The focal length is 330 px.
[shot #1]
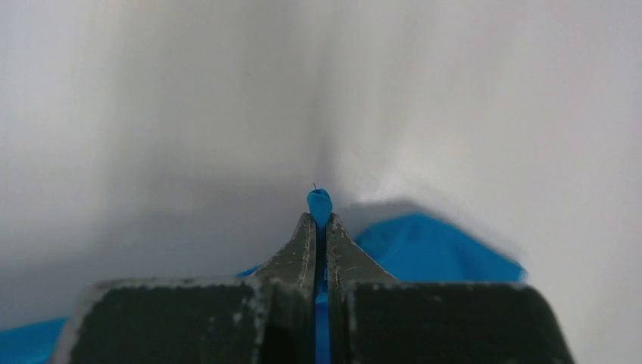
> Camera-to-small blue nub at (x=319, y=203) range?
approx. 13.2 centimeters
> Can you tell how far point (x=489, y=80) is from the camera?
approx. 15.2 centimeters
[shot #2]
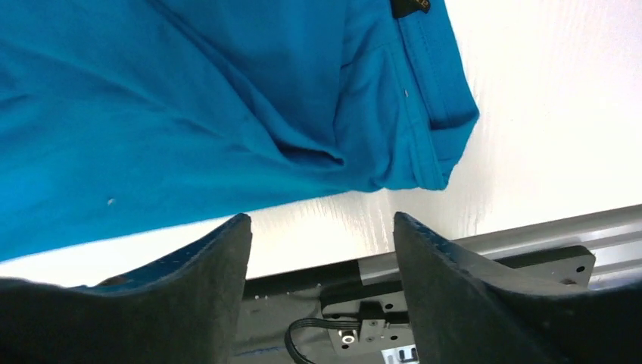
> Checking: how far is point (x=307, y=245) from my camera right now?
approx. 22.2 centimeters
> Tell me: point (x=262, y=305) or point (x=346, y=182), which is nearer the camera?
point (x=346, y=182)
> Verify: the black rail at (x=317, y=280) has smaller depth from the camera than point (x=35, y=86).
no
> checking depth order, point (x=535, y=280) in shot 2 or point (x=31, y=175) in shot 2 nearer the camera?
point (x=535, y=280) in shot 2
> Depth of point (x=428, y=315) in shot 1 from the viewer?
approx. 3.2 centimeters
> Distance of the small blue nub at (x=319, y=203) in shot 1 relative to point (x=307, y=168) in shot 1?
approx. 3.0 centimeters
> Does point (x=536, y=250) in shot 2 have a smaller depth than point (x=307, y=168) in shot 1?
no
